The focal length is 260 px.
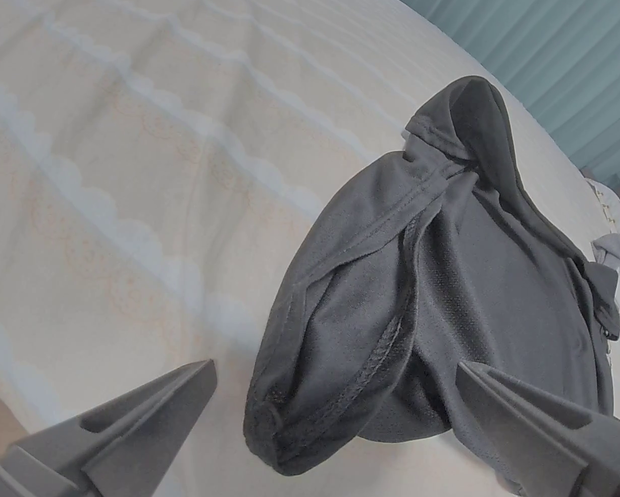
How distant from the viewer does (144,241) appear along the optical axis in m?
0.10

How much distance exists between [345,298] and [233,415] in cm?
7.0

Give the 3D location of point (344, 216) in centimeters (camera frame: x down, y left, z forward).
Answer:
(-1.8, -1.9, 14.2)

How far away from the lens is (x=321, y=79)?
0.692ft

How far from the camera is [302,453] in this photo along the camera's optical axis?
87mm

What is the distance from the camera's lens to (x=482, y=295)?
0.16 meters

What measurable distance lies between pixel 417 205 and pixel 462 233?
53mm

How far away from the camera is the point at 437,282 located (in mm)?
146

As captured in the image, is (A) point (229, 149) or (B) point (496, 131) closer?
(A) point (229, 149)

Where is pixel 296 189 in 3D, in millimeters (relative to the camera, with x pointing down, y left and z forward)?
(-34, 8, 147)

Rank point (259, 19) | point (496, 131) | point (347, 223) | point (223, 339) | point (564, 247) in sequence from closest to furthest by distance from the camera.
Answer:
point (223, 339), point (347, 223), point (496, 131), point (259, 19), point (564, 247)

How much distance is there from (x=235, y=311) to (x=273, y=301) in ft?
0.06

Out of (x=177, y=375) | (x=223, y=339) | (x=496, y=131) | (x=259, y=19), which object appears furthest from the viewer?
(x=259, y=19)

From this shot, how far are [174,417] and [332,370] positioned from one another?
0.208 ft

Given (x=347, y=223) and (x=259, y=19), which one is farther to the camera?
(x=259, y=19)

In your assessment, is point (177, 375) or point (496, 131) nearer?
point (177, 375)

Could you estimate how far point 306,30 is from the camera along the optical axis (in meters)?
0.25

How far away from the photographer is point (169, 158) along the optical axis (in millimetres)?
125

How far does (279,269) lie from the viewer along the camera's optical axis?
0.12 meters

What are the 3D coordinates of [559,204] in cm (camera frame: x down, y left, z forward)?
(-8.5, -49.2, 38.0)

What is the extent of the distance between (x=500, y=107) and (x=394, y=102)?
10.9 centimetres

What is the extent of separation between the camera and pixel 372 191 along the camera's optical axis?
0.518 ft

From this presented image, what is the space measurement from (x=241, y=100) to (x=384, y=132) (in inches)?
4.82
